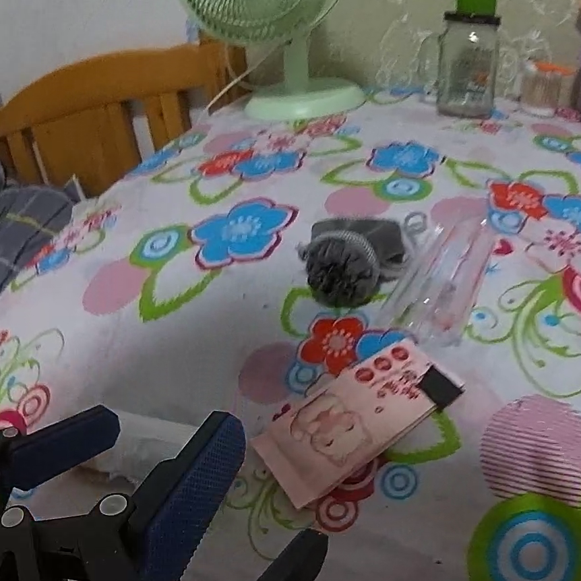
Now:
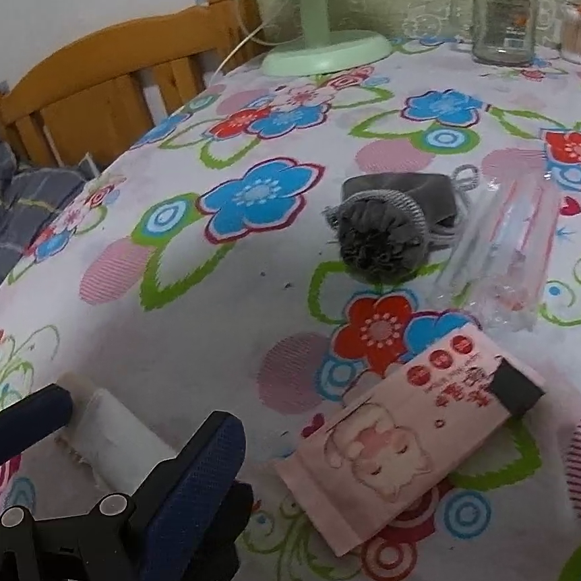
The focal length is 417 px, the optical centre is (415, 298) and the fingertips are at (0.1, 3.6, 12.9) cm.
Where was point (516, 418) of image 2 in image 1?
[439, 409]
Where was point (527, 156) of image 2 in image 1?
[471, 204]
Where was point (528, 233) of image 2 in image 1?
[459, 269]
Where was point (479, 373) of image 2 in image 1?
[411, 374]
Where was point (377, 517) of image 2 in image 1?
[329, 478]
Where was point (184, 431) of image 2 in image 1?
[178, 417]
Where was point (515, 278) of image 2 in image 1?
[444, 304]
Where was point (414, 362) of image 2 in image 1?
[362, 365]
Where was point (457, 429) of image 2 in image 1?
[392, 414]
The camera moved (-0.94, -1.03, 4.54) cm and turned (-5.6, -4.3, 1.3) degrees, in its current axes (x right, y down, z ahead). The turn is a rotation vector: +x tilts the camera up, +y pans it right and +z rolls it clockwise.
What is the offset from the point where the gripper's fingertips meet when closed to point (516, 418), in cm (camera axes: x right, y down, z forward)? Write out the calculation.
Match in image 1: (439, 409)
Lens distortion: small
Without the rotation = (439, 409) rotated by (5.6, 4.3, -1.3) degrees = (472, 366)
Shift in y = 366 - 418 = -52 px
Pixels from centre = 366 - 298 = 68 px
Depth = (focal length * move down - pixels from centre * move ahead) / shift = (417 * (-1.03) - 68 * 4.54) / (-52) = (-429.51 - 308.72) / (-52) = -738.23 / (-52) = 14.2 cm
Right of the camera: about 3.6 cm
Down from the camera: about 4.3 cm
From the fingertips = (right, down, depth) - fingertips = (3.6, 4.3, 14.2) - (0.1, 3.6, 12.9) = (3.5, 0.7, 1.3) cm
Between the fingers? maybe
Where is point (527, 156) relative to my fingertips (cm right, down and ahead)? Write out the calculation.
Match in image 1: (471, 204)
Lens distortion: too large to triangulate
Depth by eye: about 26.5 cm
Right of the camera: about 7.6 cm
Down from the camera: about -9.7 cm
From the fingertips = (right, down, depth) - fingertips = (7.6, -9.7, 26.5) - (0.1, 3.6, 12.9) = (7.5, -13.3, 13.6) cm
Between the fingers? no
